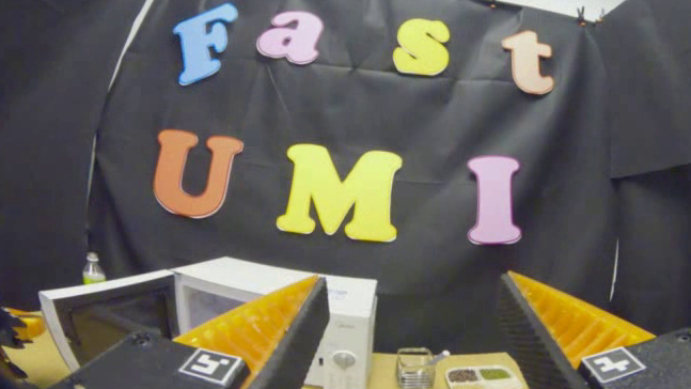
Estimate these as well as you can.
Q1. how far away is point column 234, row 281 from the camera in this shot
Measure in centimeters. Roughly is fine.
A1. 70 centimeters

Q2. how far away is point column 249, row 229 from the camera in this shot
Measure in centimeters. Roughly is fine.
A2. 104 centimeters

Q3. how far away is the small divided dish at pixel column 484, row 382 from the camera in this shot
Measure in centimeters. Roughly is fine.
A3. 62 centimeters

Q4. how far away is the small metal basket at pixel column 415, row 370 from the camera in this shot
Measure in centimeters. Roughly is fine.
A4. 64 centimeters

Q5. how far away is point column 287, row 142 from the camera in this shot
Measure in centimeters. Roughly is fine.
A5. 107 centimeters

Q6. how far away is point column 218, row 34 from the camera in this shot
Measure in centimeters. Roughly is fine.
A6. 111 centimeters

